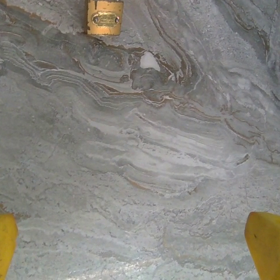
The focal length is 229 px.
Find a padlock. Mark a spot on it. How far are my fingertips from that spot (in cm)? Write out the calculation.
Where the fingertips would meet: pixel (127, 224), depth ≈ 9.3 cm
Padlock: pixel (104, 16), depth ≈ 17.4 cm
Forward = object depth - fingertip depth = 17.4 - 9.3 = 8.1 cm
Right of the fingertips ≈ -1.6 cm
Down from the fingertips ≈ -12.9 cm
Total distance = √(forward² + right² + down²) = √(8.1² + (-1.6)² + (-12.9)²) = 15.3 cm
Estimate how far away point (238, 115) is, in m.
0.26
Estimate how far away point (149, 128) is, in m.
0.20
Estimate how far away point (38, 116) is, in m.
0.16
